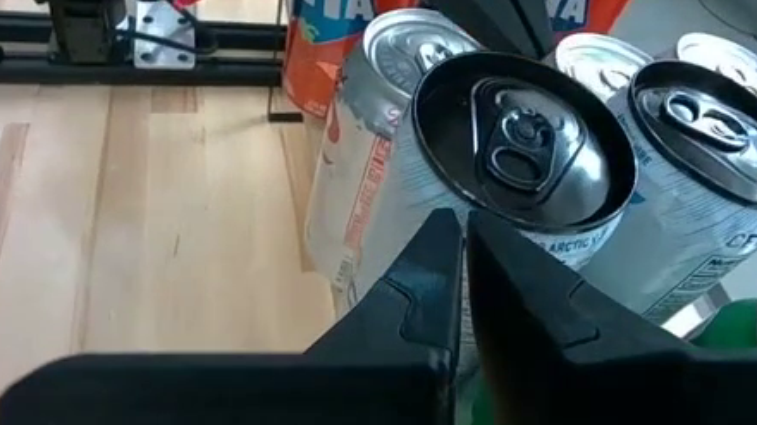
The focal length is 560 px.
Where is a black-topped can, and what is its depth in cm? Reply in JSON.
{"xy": [511, 148], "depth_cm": 12.5}
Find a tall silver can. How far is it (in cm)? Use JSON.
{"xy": [725, 188], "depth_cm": 13.3}
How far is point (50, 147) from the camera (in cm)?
43.3
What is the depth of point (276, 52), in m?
0.56
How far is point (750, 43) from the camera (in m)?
2.77
